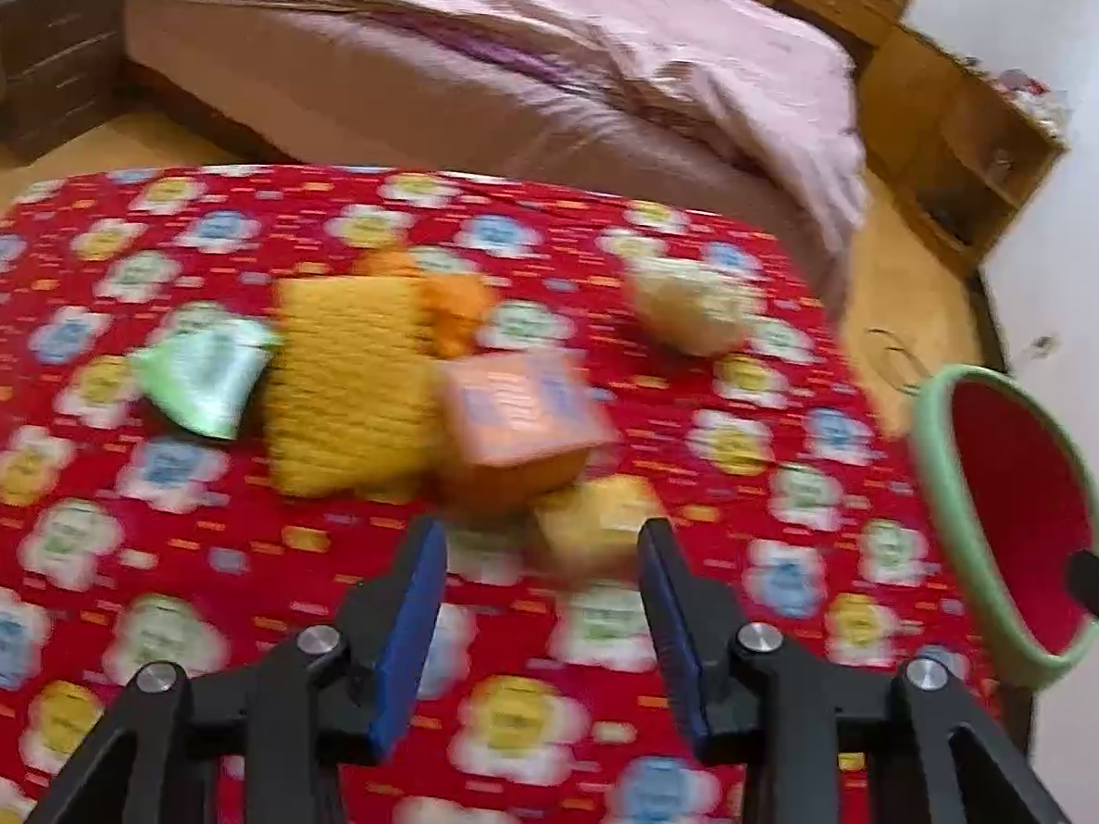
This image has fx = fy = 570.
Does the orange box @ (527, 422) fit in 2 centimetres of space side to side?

No

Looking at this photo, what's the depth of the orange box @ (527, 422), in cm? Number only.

19

